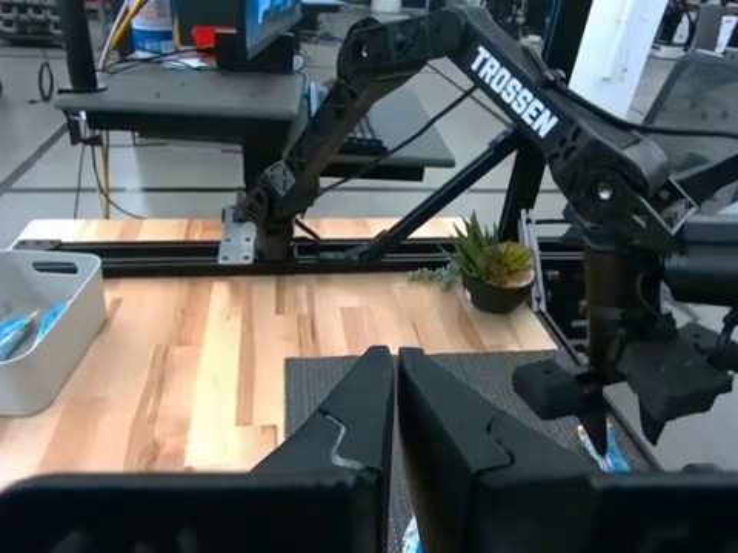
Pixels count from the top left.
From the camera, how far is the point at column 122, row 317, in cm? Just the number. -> 62.5
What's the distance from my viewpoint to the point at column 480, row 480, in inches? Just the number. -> 2.3
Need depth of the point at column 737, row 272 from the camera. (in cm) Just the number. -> 35.2
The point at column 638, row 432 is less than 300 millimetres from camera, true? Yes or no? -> No
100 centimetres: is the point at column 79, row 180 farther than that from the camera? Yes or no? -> Yes
